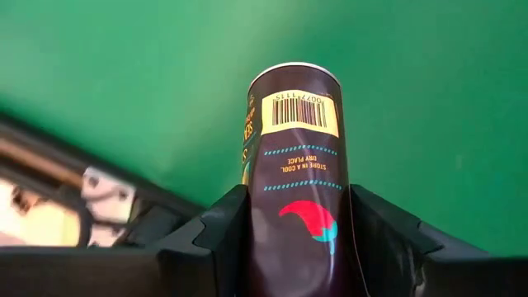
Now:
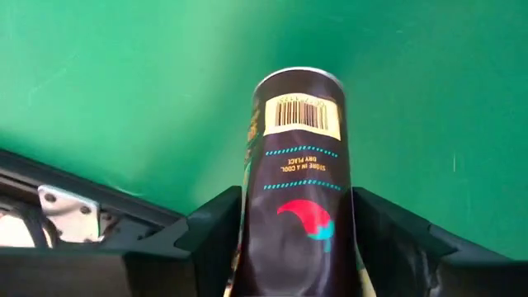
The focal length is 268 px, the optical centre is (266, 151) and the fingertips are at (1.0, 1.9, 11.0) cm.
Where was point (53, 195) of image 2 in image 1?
[95, 180]
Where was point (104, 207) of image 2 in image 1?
[138, 194]
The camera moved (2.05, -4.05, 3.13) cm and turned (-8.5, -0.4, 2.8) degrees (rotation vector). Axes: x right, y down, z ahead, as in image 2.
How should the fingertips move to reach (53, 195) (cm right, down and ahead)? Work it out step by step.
Same point in image 1: (95, 180)
Lens distortion: small
Corrected for the turn = (95, 180) rotated by (8.5, 0.4, -2.8) degrees = (99, 148)
Shift in y = 148 − 195 = -47 px
Pixels from centre = 148 − 151 = -3 px
Depth = (focal length × move down − pixels from centre × move ahead) / shift = (268 × (-4.05) − (-3) × 3.13) / (-47) = (-1085.4 − (-9.39)) / (-47) = -1076.01 / (-47) = 22.9 cm
Right of the camera ≈ -18.5 cm
Down from the camera ≈ 3.8 cm
Offset = (right, down, depth) − fingertips = (-18.5, 3.8, 22.9) − (1.0, 1.9, 11.0) = (-19.5, 1.9, 11.9) cm
Would the fingertips close on that exact spot? no
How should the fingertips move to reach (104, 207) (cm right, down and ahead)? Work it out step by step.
Same point in image 1: (138, 194)
Lens distortion: small
Corrected for the turn = (138, 194) rotated by (8.5, 0.4, -2.8) degrees = (143, 160)
Shift in y = 160 − 207 = -47 px
Pixels from centre = 160 − 151 = 9 px
Depth = (focal length × move down − pixels from centre × move ahead) / shift = (268 × (-4.05) − 9 × 3.13) / (-47) = (-1085.4 − 28.17) / (-47) = -1113.57 / (-47) = 23.7 cm
Right of the camera ≈ -14.5 cm
Down from the camera ≈ 5.1 cm
Offset = (right, down, depth) − fingertips = (-14.5, 5.1, 23.7) − (1.0, 1.9, 11.0) = (-15.5, 3.2, 12.7) cm
Would the fingertips close on that exact spot? no
